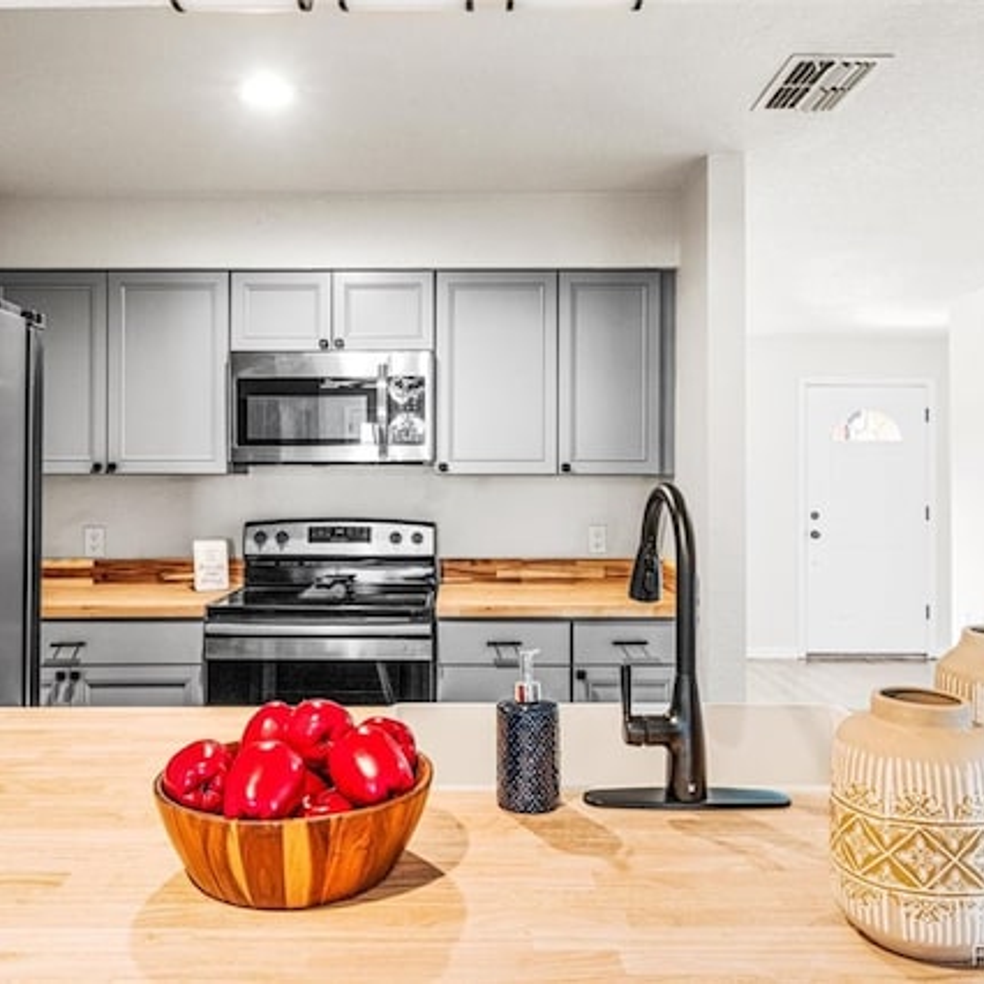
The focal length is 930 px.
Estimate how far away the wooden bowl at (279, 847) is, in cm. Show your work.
Opposite edges: (155, 807), (432, 787)
Real span ≈ 26.4 cm
Apparent span = √((432 − 155)² + (807 − 787)²) = 278 px
Distance from the camera = focal length × real span ÷ apparent span = 930 × 26.4 ÷ 278 = 88.3 cm
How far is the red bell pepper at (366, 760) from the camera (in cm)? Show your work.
Opposite edges: (350, 728), (386, 800)
Real span ≈ 8.1 cm
Apparent span = √((386 − 350)² + (800 − 728)²) = 80 px
Distance from the camera = focal length × real span ÷ apparent span = 930 × 8.1 ÷ 80 = 94.2 cm
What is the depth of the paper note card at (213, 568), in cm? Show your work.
Opposite edges: (210, 538), (210, 592)
Real span ≈ 20.8 cm
Apparent span = 592 − 538 = 54 px
Distance from the camera = focal length × real span ÷ apparent span = 930 × 20.8 ÷ 54 = 358.2 cm
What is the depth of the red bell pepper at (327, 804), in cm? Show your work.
Opposite edges: (301, 812), (352, 805)
Real span ≈ 5.1 cm
Apparent span = √((352 − 301)² + (812 − 805)²) = 51 px
Distance from the camera = focal length × real span ÷ apparent span = 930 × 5.1 ÷ 51 = 93.0 cm
